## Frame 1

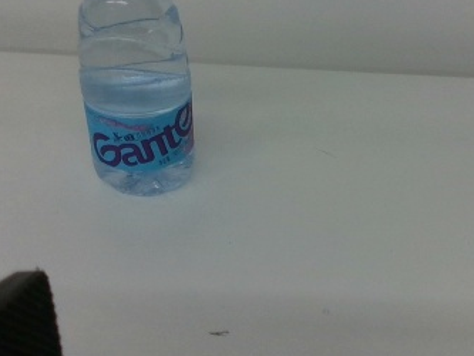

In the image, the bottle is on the left.
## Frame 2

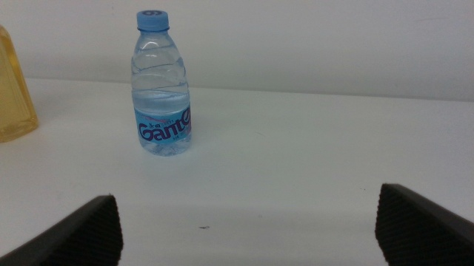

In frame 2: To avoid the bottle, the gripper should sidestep right.
